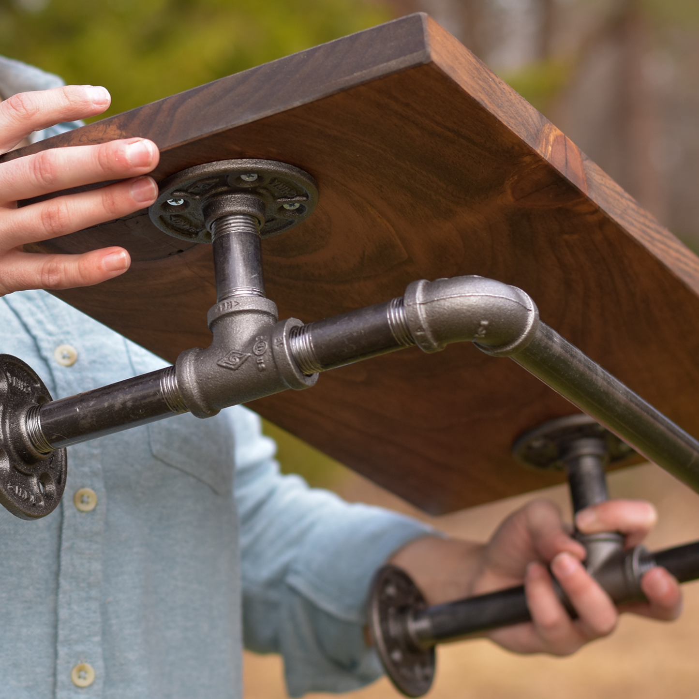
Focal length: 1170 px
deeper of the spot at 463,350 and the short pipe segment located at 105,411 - The spot at 463,350.
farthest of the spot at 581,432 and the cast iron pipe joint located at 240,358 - The spot at 581,432.
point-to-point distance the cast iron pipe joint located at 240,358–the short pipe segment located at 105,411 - 6.7 centimetres.
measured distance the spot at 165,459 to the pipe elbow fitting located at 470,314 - 35.3 centimetres.
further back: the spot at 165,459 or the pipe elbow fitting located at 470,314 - The spot at 165,459.
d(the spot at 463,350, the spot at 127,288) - 19.0 centimetres.
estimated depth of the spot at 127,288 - 60.1 centimetres.
